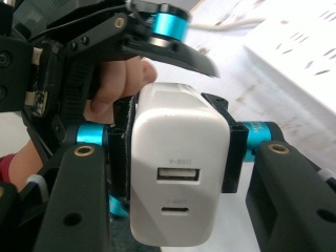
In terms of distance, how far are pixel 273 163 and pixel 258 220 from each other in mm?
21

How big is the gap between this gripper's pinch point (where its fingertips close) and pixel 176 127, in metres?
0.037

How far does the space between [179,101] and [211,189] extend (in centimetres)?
3.4

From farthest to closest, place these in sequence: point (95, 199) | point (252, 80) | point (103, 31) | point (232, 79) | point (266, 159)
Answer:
1. point (232, 79)
2. point (252, 80)
3. point (103, 31)
4. point (266, 159)
5. point (95, 199)

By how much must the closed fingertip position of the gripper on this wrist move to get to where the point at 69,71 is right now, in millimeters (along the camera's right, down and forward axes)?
(-59, -40, 20)

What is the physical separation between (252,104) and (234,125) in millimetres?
150

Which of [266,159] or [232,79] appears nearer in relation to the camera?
[266,159]

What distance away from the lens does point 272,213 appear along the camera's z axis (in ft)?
0.228

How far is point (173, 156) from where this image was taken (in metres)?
0.080

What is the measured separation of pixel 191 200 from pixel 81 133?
4.9 cm

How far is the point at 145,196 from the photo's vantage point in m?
0.084

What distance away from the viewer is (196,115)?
7.7cm

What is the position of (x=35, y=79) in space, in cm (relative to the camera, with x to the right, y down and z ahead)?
(-8.7, -3.1, 14.2)

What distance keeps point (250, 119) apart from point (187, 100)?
0.478 ft

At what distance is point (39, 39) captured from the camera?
0.444 ft

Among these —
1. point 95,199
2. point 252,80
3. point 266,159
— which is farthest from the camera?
point 252,80

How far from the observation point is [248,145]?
0.092 meters

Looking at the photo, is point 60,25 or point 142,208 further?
point 60,25

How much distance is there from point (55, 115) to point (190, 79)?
0.227 meters

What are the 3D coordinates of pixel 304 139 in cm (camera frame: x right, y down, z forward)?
(10.0, 1.0, 17.5)

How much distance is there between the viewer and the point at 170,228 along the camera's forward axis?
8.8 cm

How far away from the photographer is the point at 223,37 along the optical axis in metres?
0.343

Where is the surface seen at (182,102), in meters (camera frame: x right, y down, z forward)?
(0.005, -0.009, 0.086)

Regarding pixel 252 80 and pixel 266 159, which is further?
pixel 252 80

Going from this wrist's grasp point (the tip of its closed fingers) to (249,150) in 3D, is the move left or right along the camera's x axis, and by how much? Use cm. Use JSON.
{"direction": "right", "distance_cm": 3.2}

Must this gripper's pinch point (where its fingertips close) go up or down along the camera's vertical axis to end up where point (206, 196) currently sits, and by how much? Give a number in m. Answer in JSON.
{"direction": "down", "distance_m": 0.019}

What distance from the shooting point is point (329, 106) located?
14.7 cm
